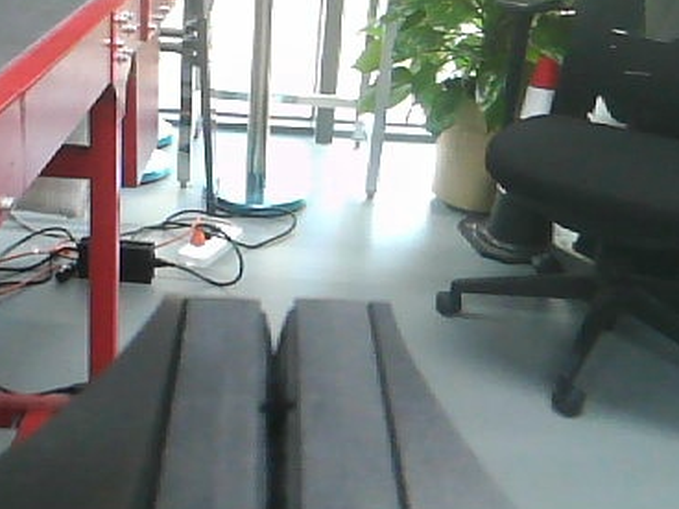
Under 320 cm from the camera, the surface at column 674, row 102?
yes
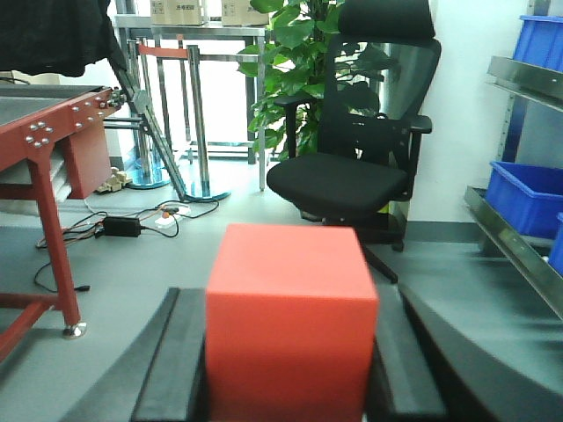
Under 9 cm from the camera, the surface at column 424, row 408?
yes
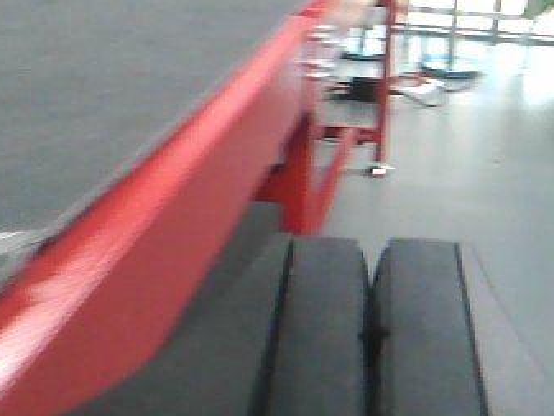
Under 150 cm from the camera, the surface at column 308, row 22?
yes
